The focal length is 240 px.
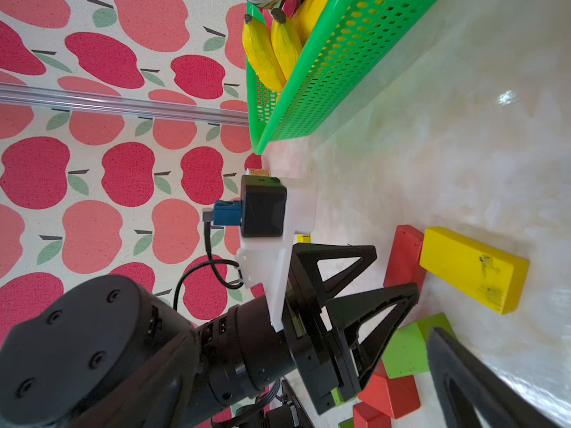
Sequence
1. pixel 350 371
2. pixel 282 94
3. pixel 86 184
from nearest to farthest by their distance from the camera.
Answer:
pixel 350 371, pixel 282 94, pixel 86 184

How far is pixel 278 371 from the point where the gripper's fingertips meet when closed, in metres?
0.094

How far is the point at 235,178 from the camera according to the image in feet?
2.932

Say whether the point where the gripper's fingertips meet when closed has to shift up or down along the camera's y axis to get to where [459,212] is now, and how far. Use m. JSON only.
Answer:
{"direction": "up", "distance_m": 0.049}

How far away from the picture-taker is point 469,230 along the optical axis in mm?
157

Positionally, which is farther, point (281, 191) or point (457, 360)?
point (281, 191)

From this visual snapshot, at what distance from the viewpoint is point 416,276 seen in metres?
0.190

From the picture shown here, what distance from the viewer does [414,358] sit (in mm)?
175

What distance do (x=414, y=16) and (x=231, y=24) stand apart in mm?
479

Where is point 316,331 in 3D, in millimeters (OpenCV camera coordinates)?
(22, 75, 165)

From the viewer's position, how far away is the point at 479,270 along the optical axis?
0.138 metres

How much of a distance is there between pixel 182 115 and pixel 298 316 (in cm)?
84.6

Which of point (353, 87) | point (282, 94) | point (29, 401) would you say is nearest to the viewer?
point (29, 401)

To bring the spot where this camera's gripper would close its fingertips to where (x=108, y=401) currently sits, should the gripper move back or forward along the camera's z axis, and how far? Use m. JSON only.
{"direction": "back", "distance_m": 0.027}

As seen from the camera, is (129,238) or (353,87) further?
(129,238)

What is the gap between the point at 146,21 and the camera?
0.523 m

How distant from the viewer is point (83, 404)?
0.378ft

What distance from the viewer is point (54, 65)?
24.92 inches

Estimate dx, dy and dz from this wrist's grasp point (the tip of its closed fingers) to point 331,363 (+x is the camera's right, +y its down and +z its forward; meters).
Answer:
(0.020, 0.042, 0.059)

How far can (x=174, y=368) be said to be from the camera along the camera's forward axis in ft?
0.293

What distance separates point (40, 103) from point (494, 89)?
1042 mm

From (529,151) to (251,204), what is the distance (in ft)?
0.524

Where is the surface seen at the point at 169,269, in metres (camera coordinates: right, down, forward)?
(-0.364, 0.164, 0.810)

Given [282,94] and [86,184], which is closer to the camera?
[282,94]

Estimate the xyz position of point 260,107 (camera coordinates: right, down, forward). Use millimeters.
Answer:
(-43, -182, 438)

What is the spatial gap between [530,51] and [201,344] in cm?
26.7

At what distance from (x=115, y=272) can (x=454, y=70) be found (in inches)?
35.56
